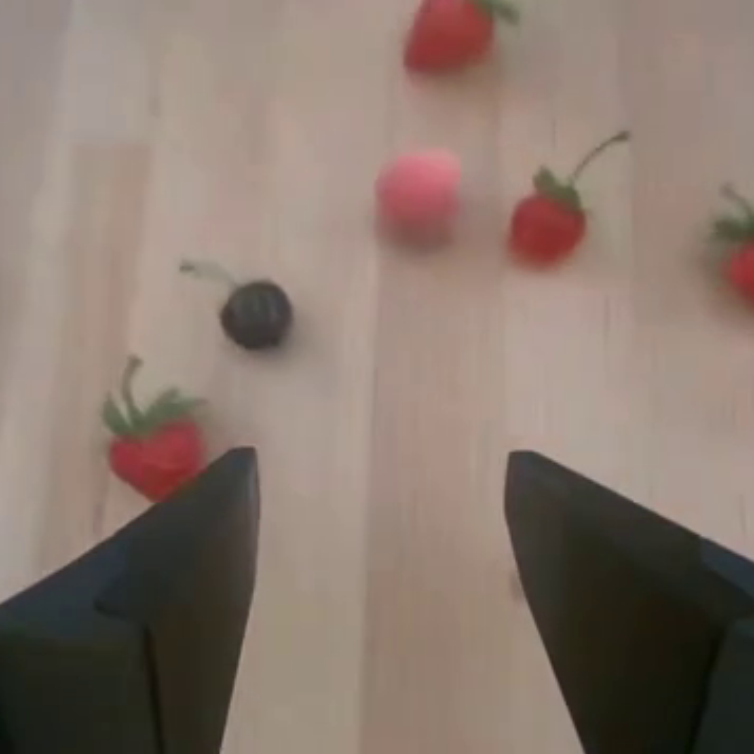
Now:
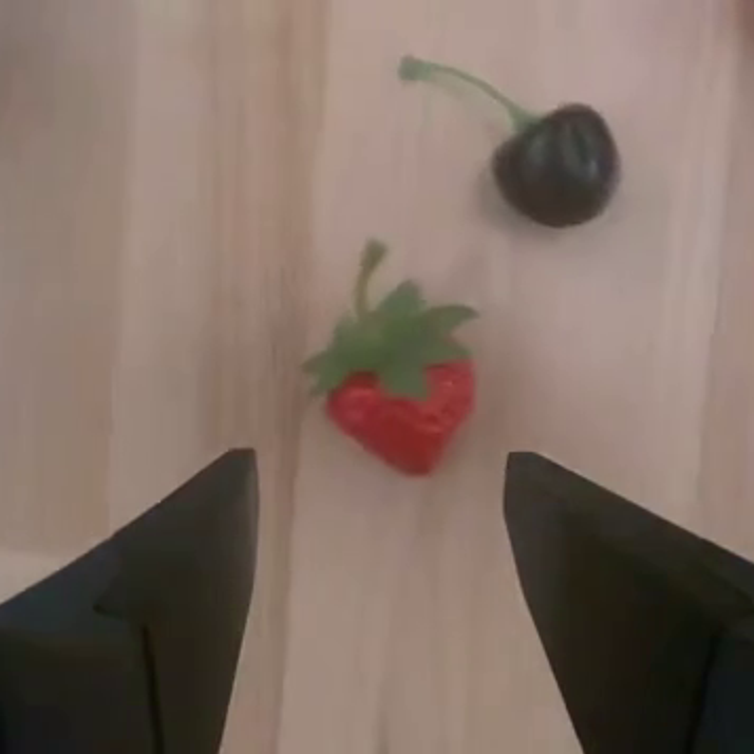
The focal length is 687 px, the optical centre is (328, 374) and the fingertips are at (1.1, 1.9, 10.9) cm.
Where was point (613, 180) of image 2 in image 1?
[289, 324]
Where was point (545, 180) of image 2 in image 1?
[244, 323]
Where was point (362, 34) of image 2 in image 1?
[161, 240]
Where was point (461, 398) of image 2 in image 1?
[185, 449]
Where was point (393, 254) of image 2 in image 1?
[147, 365]
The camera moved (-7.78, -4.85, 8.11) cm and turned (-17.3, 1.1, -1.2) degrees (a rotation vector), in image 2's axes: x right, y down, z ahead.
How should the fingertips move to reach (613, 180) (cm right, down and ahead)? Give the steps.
In image 1: (289, 324)
Lens distortion: small
With the camera's turn undone = (289, 324) rotated by (17.3, -1.1, 1.2) degrees = (276, 103)
Parallax in x = 276 - 613 = -337 px
Pixels from centre = 276 - 328 = -52 px
Depth = (focal length * move right - pixels from centre * move ahead) / parallax = (687 * (-7.78) - (-52) * 8.11) / (-337) = (-5344.86 - (-421.72)) / (-337) = -4923.14 / (-337) = 14.6 cm
Right of the camera = (x - centre x) * depth / focal length = (613 - 328) * 14.6 / 687 = 6.1 cm
Down from the camera = (y - centre y) * depth / focal length = (180 - 374) * 14.6 / 687 = -4.1 cm
From the fingertips = (right, down, depth) - fingertips = (6.1, -4.1, 14.6) - (1.1, 1.9, 10.9) = (5.0, -6.0, 3.7) cm
Is that point where the fingertips would close? no
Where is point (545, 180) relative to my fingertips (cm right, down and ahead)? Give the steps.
In image 1: (244, 323)
Lens distortion: small
With the camera's turn undone = (244, 323) rotated by (17.3, -1.1, 1.2) degrees = (227, 100)
Parallax in x = 227 - 545 = -318 px
Pixels from centre = 227 - 328 = -101 px
Depth = (focal length * move right - pixels from centre * move ahead) / parallax = (687 * (-7.78) - (-101) * 8.11) / (-318) = (-5344.86 - (-819.11)) / (-318) = -4525.75 / (-318) = 14.2 cm
Right of the camera = (x - centre x) * depth / focal length = (545 - 328) * 14.2 / 687 = 4.5 cm
Down from the camera = (y - centre y) * depth / focal length = (180 - 374) * 14.2 / 687 = -4.0 cm
From the fingertips = (right, down, depth) - fingertips = (4.5, -4.0, 14.2) - (1.1, 1.9, 10.9) = (3.4, -5.9, 3.3) cm
Is that point where the fingertips would close? no
